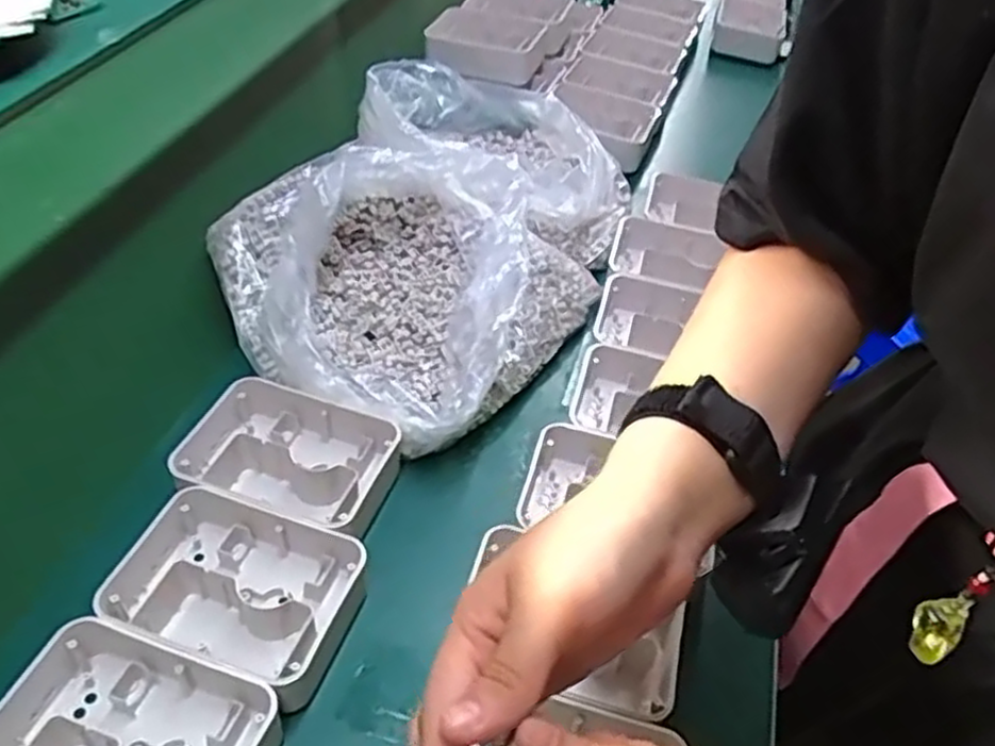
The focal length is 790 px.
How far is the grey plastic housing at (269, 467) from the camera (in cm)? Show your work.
Edge pixels: (198, 422), (393, 484)
Actual size ≈ 13.9 cm
Size in the image = sqrt((393 - 198)^2 + (484 - 422)^2) = 205 px
Depth = focal length * actual size / size in the image = 790 * 13.9 / 205 = 53.6 cm
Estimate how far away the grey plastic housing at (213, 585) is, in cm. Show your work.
Edge pixels: (141, 536), (342, 641)
Actual size ≈ 13.4 cm
Size in the image = sqrt((342 - 141)^2 + (641 - 536)^2) = 227 px
Depth = focal length * actual size / size in the image = 790 * 13.4 / 227 = 46.6 cm
